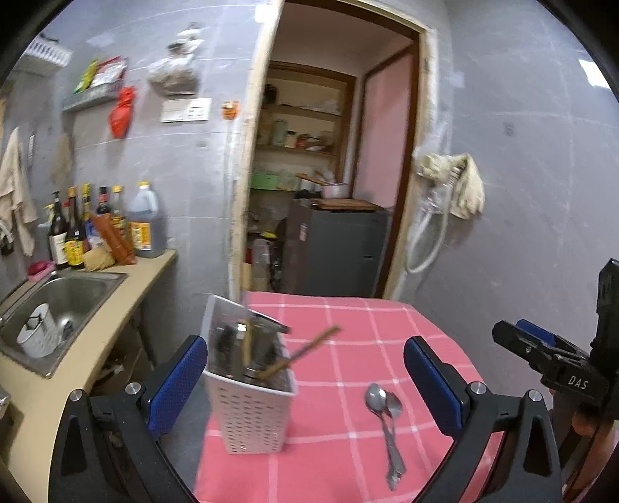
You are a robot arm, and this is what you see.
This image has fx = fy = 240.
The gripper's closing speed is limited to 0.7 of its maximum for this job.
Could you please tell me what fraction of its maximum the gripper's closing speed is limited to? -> The closing speed is limited to 0.7 of its maximum.
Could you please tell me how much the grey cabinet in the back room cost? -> I can't tell from the photo.
For the grey cabinet at (x=332, y=252) and the white perforated utensil holder at (x=247, y=406), whose distance to the camera is larger? -> The grey cabinet.
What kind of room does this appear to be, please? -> A kitchen.
In this picture, how far from the camera is the pink checked table at (x=347, y=336), in millimeters? -> 476 millimetres.
How far is the spot at pixel (x=445, y=444) from where the picture was taken, in millimeters? -> 235 millimetres.
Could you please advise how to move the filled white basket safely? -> Keep it upright and lift gently.
how far between the pink checked table at (x=347, y=336) and the spot at pixel (x=379, y=242)
Give it in millimeters. -> 1036 millimetres.
